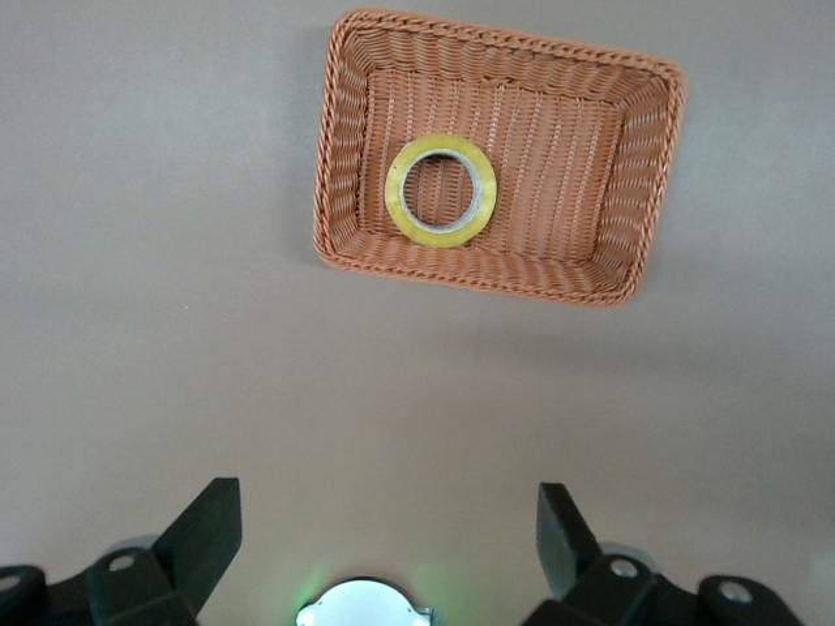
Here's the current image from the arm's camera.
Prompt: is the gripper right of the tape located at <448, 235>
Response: Nope

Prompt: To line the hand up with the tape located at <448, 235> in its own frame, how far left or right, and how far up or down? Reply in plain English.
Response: In the gripper's own frame, pointing the fingers straight at the tape located at <448, 235> calls for a shift of 3.9 centimeters right and 11.8 centimeters up.

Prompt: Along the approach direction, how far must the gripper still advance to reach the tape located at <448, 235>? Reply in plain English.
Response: Counting only the direction the gripper points, the tape located at <448, 235> is ahead of the jaw tips by 40.0 centimeters.

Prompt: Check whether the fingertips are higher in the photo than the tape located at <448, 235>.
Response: Nope.

